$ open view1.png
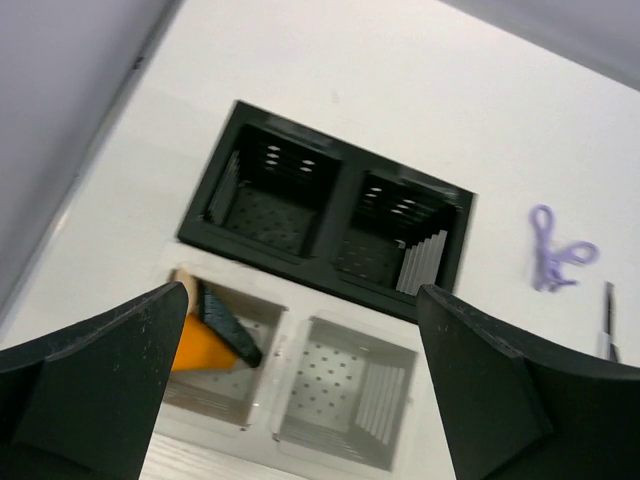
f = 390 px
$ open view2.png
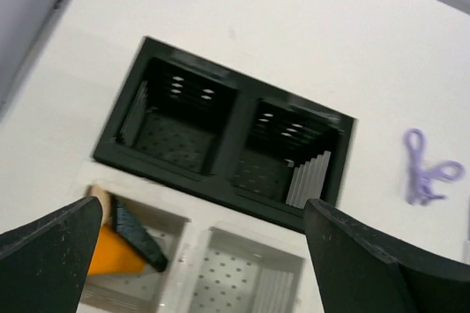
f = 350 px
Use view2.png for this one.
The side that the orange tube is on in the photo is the left.
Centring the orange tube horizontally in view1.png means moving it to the right.
